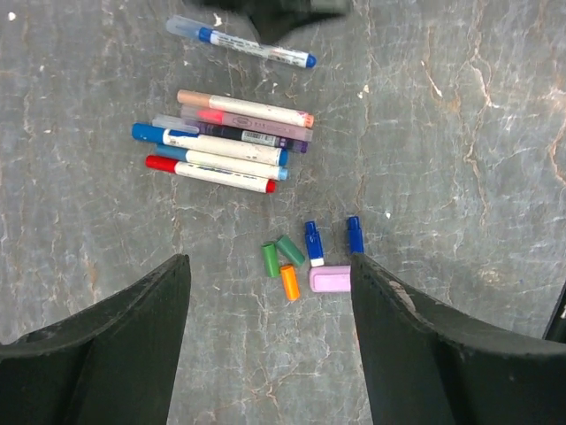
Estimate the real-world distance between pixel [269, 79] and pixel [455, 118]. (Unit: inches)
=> 6.4 inches
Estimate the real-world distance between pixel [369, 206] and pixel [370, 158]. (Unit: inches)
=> 1.7 inches
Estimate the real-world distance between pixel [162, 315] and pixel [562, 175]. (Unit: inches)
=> 13.6 inches
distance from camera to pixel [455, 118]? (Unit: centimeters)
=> 32.3 centimeters
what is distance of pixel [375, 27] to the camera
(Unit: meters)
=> 0.320 meters
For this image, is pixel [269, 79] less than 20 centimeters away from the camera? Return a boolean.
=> false
